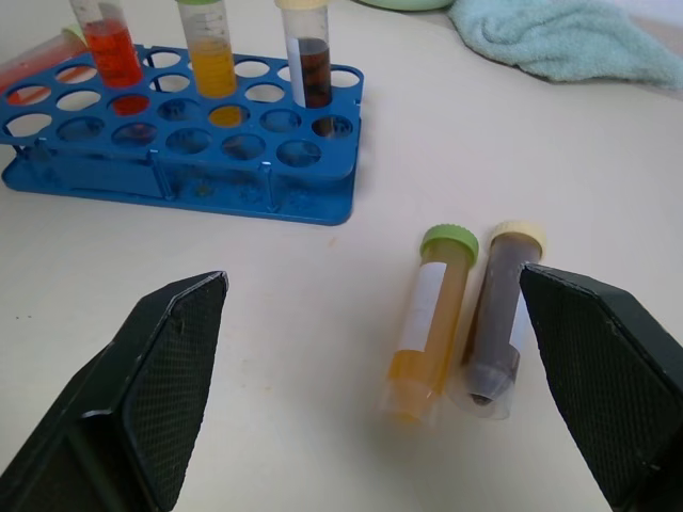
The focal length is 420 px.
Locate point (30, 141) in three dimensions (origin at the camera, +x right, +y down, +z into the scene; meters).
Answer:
(-0.188, -0.070, 0.256)

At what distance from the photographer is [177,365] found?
0.07 m

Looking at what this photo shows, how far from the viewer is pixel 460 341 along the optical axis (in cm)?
23.0

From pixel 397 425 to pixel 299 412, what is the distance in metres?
0.05

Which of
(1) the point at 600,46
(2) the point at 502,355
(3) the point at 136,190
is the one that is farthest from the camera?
(1) the point at 600,46

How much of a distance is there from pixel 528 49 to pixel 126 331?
1.540ft

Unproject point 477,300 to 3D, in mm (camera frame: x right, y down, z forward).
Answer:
(77, 24, 230)

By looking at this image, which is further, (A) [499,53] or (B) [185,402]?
(A) [499,53]

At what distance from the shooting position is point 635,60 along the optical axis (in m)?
0.41

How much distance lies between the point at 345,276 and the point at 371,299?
0.02m

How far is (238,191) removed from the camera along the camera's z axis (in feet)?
0.95

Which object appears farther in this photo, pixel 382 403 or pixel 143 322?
pixel 382 403

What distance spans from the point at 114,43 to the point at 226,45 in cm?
7.5

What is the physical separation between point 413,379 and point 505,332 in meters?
0.05

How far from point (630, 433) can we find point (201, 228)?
259 mm

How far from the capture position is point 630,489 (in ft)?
0.21

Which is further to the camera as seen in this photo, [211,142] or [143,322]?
[211,142]

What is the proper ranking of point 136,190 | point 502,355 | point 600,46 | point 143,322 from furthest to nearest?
point 600,46 → point 136,190 → point 502,355 → point 143,322

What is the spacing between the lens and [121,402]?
0.06m

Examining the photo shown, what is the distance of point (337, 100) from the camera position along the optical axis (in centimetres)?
30.1

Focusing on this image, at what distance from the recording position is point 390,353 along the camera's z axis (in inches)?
8.98

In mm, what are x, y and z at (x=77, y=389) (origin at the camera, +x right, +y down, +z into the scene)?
(-35, 18, 57)

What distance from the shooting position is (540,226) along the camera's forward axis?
0.29 metres
